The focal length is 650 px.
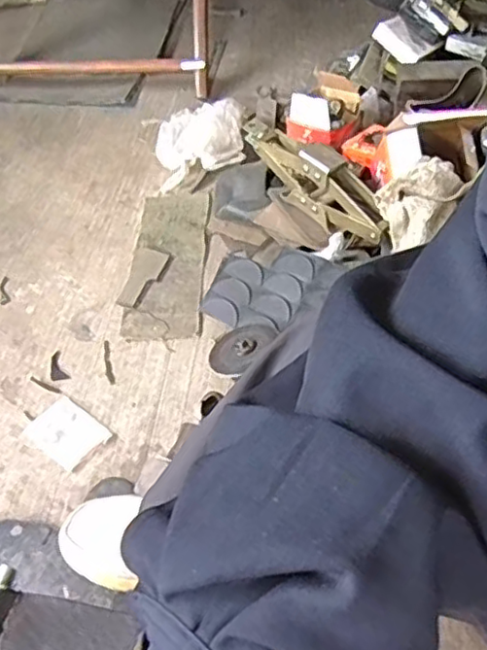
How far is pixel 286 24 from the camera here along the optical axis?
146.5 cm

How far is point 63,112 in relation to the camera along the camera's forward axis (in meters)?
1.292

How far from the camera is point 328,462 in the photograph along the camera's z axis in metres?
0.223

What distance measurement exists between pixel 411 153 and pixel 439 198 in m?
0.086

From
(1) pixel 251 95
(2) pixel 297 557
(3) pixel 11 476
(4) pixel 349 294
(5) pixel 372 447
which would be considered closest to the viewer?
(2) pixel 297 557

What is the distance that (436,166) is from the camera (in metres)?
0.852

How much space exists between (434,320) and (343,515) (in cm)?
8.8

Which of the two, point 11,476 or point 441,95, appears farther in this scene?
point 441,95

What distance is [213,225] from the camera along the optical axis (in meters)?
1.073

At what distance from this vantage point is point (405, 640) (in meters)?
0.202

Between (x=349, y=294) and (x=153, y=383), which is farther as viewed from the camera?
(x=153, y=383)

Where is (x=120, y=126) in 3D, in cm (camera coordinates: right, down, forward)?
(-23.7, -38.2, 127.3)

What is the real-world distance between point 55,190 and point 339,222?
0.510m

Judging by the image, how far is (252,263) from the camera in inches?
37.05

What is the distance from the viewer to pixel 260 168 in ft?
3.635

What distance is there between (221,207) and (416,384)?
0.874 m

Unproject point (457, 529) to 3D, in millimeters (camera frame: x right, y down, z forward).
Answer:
(73, 69, 220)

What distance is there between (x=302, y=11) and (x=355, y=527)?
1.517 meters

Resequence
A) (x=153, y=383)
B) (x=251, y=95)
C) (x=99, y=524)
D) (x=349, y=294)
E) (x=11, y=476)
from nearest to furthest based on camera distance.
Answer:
(x=349, y=294) < (x=99, y=524) < (x=11, y=476) < (x=153, y=383) < (x=251, y=95)

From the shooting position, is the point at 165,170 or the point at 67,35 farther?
the point at 67,35

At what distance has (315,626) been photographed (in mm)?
198

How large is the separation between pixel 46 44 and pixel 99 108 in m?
0.250

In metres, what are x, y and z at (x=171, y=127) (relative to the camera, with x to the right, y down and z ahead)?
(-0.130, -0.358, 1.194)
